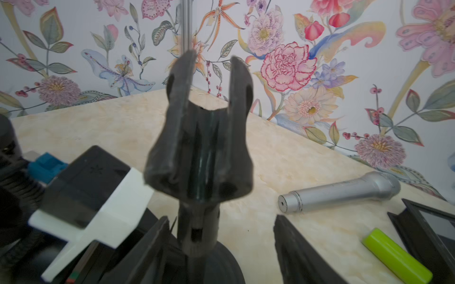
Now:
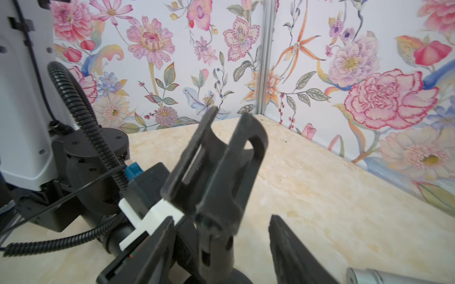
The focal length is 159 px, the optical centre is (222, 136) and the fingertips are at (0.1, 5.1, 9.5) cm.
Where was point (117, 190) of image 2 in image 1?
[11, 205]
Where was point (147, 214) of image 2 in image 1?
[94, 218]
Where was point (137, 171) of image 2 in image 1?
[54, 166]
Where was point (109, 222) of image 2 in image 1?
[9, 254]
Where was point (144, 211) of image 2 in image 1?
[87, 215]
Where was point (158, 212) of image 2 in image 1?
[114, 210]
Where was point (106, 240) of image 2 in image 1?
[11, 279]
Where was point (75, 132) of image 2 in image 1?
out of view
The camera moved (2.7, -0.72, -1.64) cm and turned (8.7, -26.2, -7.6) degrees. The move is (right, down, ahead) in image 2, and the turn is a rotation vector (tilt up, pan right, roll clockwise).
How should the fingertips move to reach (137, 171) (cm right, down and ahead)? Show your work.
Match in image 1: (54, 166)
Lens distortion: small
With the camera's turn undone = (54, 166) rotated by (-8.7, 26.2, 7.6) degrees = (158, 167)
Shift in x = 158 - 137 = 21 px
Pixels from centre = 158 - 222 = -64 px
Depth = (focal length × move right - pixels from centre × move ahead) / shift = (159 × 2.7 - (-64) × (-1.64)) / 21 = (429.3 - 104.96) / 21 = 324.34 / 21 = 15.4 cm
Right of the camera ≈ -8.2 cm
Down from the camera ≈ 3.2 cm
From the fingertips = (right, down, depth) - fingertips = (-8.2, 3.2, 15.4) - (0.1, 5.1, 9.5) = (-8.3, -1.9, 5.9) cm
Would closing now pinch that exact spot? no
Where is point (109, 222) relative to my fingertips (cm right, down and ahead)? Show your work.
Match in image 1: (9, 254)
Lens distortion: small, but non-square pixels can throw off triangulation
Estimated depth ≈ 17.3 cm
Right of the camera ≈ -12.3 cm
Down from the camera ≈ 8.8 cm
From the fingertips = (right, down, depth) - fingertips = (-12.3, 8.8, 17.3) - (0.1, 5.1, 9.5) = (-12.4, 3.7, 7.8) cm
Would closing now pinch that exact spot? no
